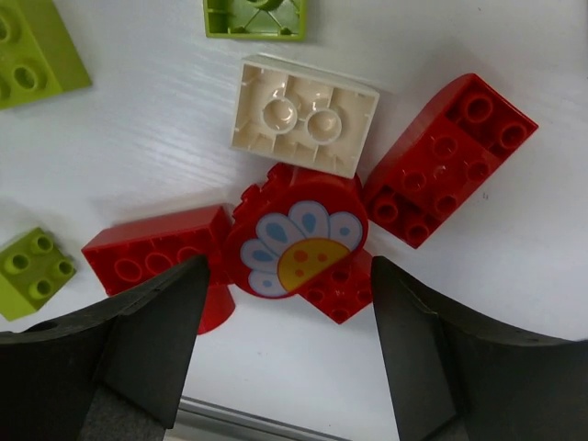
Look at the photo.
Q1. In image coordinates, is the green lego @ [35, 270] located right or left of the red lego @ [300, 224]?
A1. left

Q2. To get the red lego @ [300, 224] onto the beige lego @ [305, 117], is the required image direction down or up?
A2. up

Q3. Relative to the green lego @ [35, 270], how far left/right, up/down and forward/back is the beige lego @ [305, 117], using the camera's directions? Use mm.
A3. right 130 mm, up 61 mm, back 45 mm

